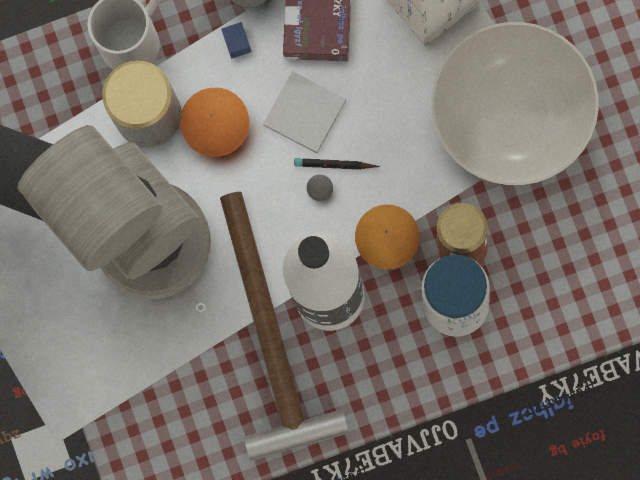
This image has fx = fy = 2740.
Input: The can located at 142,103 from the bowl located at 514,103, distance?
Output: 0.41 m
Input: What is the distance between the pen located at 332,164 and the ball located at 319,187, measured point to point?
Output: 0.04 m
Input: Is the separation between the ball located at 319,187 and the camera under 4.6 m?
Output: yes
Input: Along the viewing direction, how far away is the pen located at 332,164?
Output: 2.98 m
Input: Compute the depth of the spot at 548,363 in camera coordinates.
Output: 2.94 m
Input: In this picture, how far from the camera is the bowl located at 514,103?
Output: 2.99 m
Input: What's the depth to the can located at 142,103?
Output: 2.90 m
Input: The spot at 366,34 and the spot at 471,45: distance?
Output: 0.13 m
